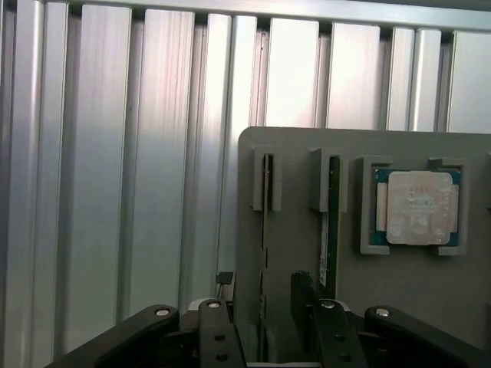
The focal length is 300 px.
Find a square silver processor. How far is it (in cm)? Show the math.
Location: (422, 199)
Opposite edges: (419, 245), (422, 171)
Apparent size = sqrt((422 - 419)^2 + (245 - 171)^2) = 74 px
True size ≈ 4.3 cm
Depth = focal length * true size / apparent size = 300 * 4.3 / 74 = 17.4 cm
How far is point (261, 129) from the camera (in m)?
0.187
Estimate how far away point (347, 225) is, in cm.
18.6
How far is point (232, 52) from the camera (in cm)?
19.3
